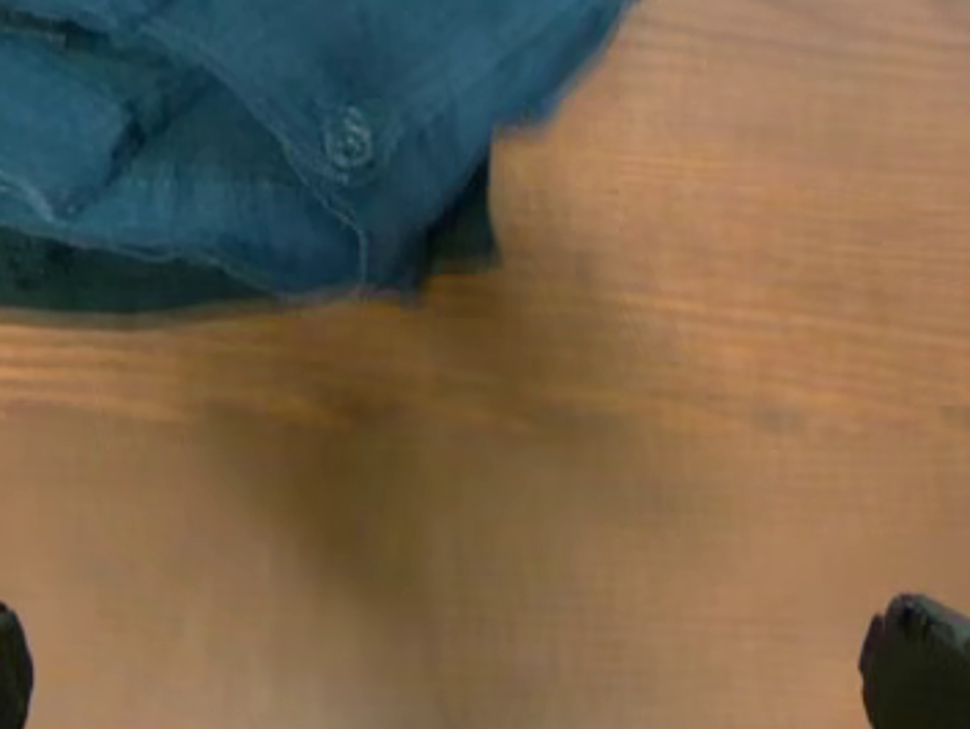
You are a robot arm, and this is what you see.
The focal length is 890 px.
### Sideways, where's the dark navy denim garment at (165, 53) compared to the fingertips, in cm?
left 9

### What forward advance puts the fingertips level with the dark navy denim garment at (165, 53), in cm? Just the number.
23

